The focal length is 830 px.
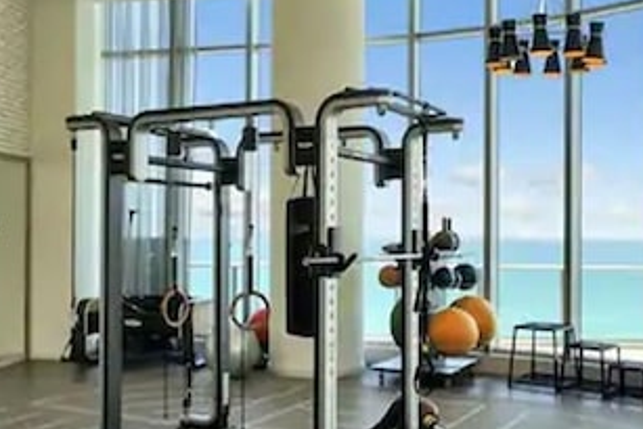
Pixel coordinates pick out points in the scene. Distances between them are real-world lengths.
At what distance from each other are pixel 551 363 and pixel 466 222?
1.82 meters

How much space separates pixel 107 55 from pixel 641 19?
682cm

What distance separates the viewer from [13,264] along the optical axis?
995cm

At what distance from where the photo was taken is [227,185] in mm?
6259

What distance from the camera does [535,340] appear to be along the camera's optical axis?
8.34 meters

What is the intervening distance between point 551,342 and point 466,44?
3.51 metres

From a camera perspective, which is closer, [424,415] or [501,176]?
[424,415]

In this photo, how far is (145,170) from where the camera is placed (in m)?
5.40

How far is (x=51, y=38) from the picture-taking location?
9.92 m

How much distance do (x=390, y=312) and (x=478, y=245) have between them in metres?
1.28

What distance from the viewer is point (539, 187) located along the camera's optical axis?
8.81 meters

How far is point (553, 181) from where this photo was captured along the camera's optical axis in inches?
336

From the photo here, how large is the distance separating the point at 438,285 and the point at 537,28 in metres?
1.95

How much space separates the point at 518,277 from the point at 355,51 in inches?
121

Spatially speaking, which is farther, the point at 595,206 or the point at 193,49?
the point at 193,49

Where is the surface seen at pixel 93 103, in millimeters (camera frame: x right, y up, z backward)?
(-2687, 1315, -10201)

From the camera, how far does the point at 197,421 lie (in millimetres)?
6359

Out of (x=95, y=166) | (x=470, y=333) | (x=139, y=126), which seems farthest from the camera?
(x=95, y=166)

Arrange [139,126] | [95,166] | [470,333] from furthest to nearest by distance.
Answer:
1. [95,166]
2. [470,333]
3. [139,126]

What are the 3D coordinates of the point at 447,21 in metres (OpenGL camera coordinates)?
(1.46, 2.23, -9.58)

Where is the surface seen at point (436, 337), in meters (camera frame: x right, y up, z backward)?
(1.09, -1.16, -7.76)

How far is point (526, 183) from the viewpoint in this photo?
29.6ft

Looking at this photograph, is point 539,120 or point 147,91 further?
point 147,91
